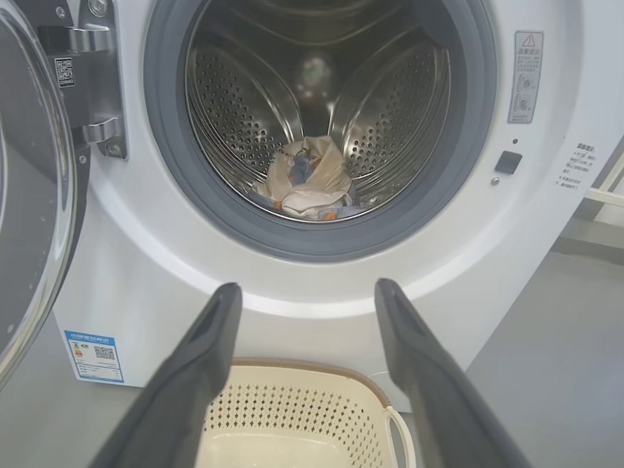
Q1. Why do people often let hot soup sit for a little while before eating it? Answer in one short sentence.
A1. They let it cool so it doesn't burn their mouth.

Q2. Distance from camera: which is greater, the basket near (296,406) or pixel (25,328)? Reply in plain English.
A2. The basket near (296,406), I'd say.

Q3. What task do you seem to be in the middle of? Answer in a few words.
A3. Unloading or loading laundry

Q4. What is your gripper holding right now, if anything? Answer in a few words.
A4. Nothing, it's open and empty

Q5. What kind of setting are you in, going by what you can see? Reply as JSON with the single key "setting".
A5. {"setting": "laundry area"}

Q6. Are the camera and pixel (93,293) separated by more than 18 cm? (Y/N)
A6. Y

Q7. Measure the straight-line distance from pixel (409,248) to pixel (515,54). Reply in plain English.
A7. It's about 21.7 cm.

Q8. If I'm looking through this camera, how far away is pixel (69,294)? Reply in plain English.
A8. Roughly 40.8 cm.

